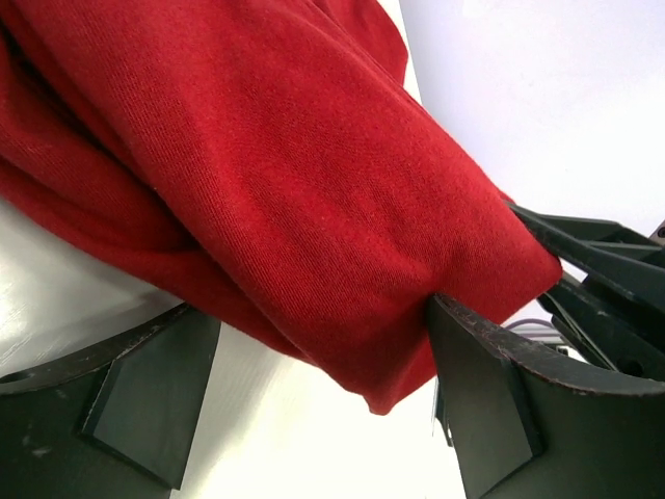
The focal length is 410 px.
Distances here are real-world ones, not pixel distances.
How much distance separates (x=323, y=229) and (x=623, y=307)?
0.399ft

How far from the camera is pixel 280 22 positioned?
119 millimetres

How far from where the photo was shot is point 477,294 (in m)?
0.148

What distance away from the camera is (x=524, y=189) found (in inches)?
27.21

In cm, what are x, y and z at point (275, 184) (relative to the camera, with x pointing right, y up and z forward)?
(-1.6, 1.9, 11.1)

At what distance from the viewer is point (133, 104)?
89 millimetres

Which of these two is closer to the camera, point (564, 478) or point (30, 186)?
point (564, 478)

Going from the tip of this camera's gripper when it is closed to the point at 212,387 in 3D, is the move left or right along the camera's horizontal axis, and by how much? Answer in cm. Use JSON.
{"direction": "left", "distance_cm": 4.1}

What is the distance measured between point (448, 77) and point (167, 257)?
2.002ft

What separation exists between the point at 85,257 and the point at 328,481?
0.622ft

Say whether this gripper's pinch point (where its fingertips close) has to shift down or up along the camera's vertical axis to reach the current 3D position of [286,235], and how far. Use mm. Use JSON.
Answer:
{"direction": "up", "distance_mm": 22}

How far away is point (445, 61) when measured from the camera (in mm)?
600

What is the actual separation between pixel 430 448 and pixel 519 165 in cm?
46.5

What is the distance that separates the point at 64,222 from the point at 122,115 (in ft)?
0.107

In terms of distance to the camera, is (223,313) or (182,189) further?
(223,313)

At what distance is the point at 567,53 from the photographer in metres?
0.553

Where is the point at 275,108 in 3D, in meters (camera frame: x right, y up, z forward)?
(-0.017, 0.041, 0.114)

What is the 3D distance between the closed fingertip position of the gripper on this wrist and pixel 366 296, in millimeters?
32

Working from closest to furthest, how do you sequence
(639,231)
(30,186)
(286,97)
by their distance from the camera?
(30,186)
(286,97)
(639,231)

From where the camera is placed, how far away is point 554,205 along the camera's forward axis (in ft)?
2.266

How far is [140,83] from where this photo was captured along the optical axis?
0.089m

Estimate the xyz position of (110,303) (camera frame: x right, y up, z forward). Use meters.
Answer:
(-0.067, -0.014, 0.120)

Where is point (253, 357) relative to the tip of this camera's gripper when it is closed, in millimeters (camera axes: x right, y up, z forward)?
(-31, -29, 30)

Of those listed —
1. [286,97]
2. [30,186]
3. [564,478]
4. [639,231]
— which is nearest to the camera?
[564,478]

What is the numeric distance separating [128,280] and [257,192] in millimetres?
54

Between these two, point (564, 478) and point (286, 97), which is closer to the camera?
point (564, 478)

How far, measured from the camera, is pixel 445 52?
593 mm
